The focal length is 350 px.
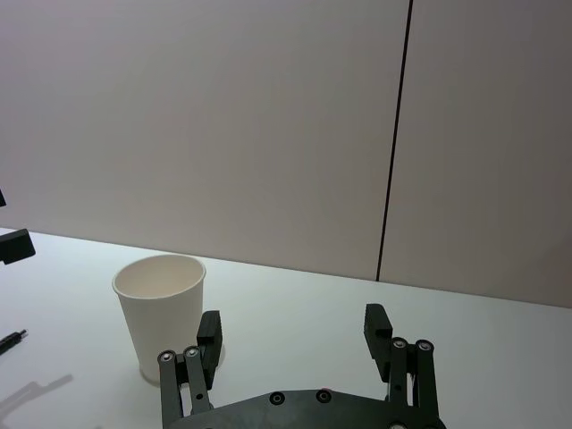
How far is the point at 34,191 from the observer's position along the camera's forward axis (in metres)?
0.66

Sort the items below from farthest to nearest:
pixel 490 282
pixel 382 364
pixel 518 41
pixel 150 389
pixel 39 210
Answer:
pixel 39 210 > pixel 490 282 > pixel 518 41 > pixel 150 389 > pixel 382 364

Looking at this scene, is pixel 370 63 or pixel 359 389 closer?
pixel 359 389

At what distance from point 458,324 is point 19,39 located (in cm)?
78.9

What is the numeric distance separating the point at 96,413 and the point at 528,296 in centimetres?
56.8

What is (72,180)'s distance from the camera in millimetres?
631

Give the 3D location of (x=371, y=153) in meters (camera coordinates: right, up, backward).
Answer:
(0.123, 0.087, -0.498)

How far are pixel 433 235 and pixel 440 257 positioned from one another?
38 mm

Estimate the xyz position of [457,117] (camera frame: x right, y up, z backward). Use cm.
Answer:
(22.4, 12.6, -45.3)

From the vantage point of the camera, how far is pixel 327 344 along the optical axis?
17.14 inches

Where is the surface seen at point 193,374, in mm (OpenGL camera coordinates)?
(-35, -61, -133)

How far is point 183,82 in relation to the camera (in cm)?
52.5

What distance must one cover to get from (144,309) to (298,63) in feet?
1.20

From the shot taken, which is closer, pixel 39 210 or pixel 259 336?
pixel 259 336

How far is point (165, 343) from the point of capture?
0.34 metres

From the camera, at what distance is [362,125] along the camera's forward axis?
0.49 metres

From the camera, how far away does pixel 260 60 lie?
490mm

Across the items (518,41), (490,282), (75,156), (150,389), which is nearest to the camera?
(150,389)

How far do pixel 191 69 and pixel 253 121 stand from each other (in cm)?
11.8

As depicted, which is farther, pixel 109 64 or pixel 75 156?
pixel 75 156

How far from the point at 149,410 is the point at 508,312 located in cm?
48.3

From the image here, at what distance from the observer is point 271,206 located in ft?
1.84

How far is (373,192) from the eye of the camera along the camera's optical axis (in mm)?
517
